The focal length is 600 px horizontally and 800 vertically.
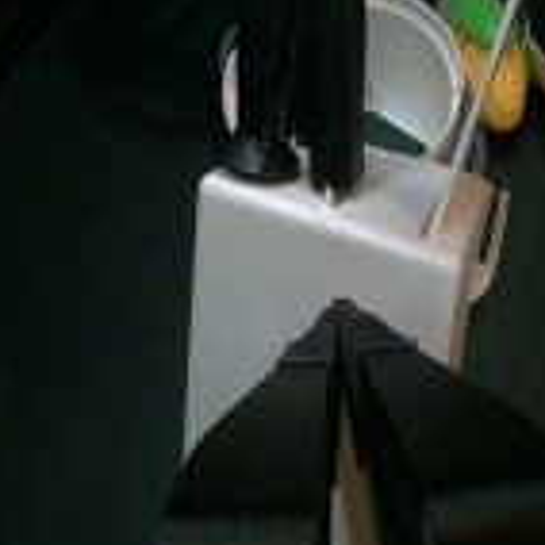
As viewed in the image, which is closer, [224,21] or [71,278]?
[71,278]

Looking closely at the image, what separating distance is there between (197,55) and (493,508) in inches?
14.10

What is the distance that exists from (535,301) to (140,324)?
193 mm

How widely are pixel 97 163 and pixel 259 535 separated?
31.8cm

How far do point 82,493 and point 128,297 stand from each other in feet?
0.25

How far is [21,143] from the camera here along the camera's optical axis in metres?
0.38

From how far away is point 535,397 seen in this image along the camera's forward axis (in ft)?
0.84

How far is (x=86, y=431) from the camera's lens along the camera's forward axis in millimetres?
286

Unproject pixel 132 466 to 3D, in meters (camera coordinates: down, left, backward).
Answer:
(0.064, 0.061, -0.274)

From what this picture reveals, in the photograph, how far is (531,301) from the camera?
27.6 cm

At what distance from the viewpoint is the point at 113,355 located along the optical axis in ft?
0.99

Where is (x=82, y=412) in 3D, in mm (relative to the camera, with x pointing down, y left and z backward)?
(49, 88, -291)

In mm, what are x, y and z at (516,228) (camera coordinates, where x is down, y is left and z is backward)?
(-17, -124, -296)

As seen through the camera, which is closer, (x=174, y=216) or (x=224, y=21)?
(x=174, y=216)

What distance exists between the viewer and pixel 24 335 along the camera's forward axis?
1.038 feet

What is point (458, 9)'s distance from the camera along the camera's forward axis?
0.32 m

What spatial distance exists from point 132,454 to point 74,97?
0.651 feet

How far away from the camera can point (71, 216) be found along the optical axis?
34.9 cm

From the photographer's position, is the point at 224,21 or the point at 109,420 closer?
the point at 109,420

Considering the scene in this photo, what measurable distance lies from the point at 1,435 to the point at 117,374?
0.06 metres

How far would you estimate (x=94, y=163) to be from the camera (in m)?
0.37
